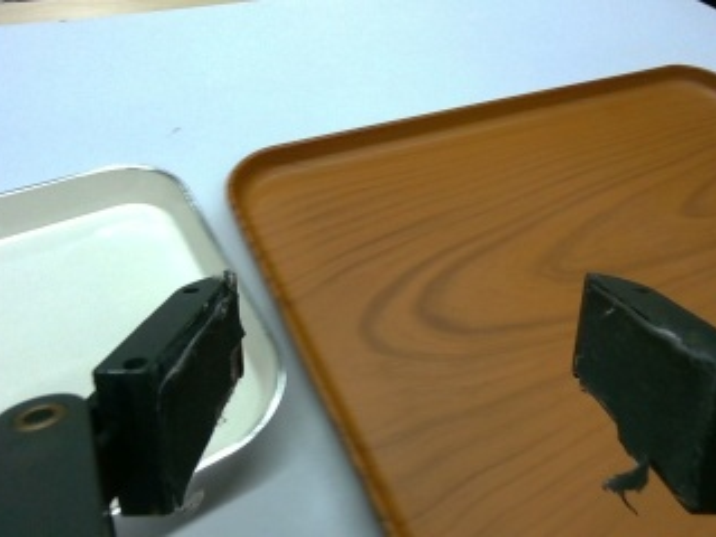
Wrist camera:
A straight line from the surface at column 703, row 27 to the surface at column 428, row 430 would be 49.7 cm long.
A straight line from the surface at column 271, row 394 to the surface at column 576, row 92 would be 29.8 cm long.
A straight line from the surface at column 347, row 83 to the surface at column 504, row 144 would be 11.4 cm long.
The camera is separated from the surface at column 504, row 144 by 29.7 cm.
